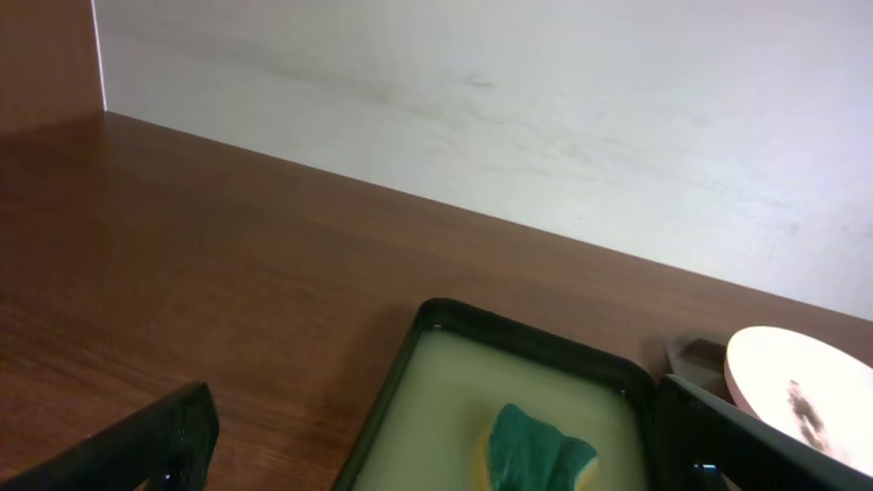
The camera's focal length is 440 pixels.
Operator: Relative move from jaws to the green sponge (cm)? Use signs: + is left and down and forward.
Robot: (-5.7, 15.2, 10.6)
